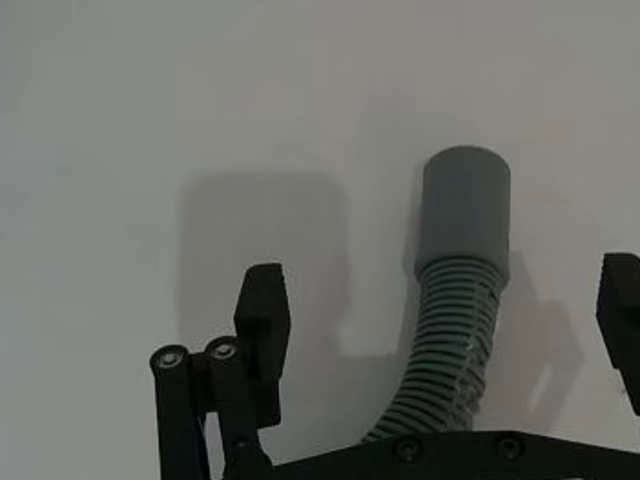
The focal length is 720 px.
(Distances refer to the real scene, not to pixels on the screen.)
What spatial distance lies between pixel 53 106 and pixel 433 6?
0.462ft

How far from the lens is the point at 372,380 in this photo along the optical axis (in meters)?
0.205

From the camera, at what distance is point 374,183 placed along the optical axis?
234mm

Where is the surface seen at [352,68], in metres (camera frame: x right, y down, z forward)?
(0.012, -0.062, 0.256)

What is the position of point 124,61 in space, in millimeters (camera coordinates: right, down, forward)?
(-67, -62, 257)

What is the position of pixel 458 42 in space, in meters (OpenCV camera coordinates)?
(0.052, -0.074, 0.263)

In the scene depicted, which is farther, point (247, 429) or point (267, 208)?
point (267, 208)

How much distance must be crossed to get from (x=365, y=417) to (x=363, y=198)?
0.229 feet

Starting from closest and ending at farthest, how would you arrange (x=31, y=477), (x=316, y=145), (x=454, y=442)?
1. (x=454, y=442)
2. (x=31, y=477)
3. (x=316, y=145)

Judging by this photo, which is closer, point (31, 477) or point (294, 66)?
point (31, 477)

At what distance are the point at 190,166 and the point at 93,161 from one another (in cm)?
3.0

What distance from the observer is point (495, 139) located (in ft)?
0.797

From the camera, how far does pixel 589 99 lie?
252 mm

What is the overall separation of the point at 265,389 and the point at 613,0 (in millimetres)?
221

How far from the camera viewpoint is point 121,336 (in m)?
0.212

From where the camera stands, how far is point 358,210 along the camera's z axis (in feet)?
0.755

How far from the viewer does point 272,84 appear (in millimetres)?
253

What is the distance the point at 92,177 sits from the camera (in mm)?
236

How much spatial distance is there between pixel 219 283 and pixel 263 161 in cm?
4.5

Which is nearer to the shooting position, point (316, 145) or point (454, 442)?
point (454, 442)

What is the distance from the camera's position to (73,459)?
0.198 m

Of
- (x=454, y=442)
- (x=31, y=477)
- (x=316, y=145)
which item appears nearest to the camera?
(x=454, y=442)
